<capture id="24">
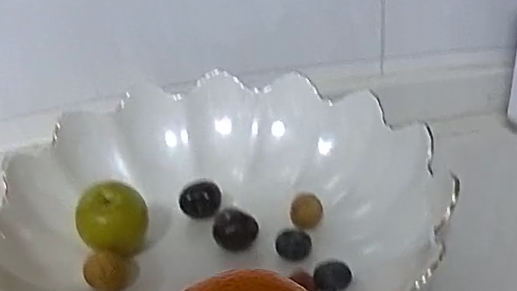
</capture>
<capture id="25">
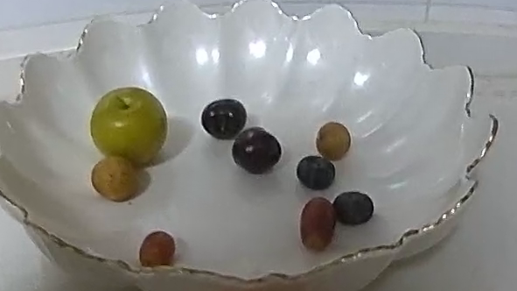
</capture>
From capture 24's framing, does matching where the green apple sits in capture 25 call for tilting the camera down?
yes
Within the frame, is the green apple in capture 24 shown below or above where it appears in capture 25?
below
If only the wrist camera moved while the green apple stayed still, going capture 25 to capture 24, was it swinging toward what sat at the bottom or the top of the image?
the top
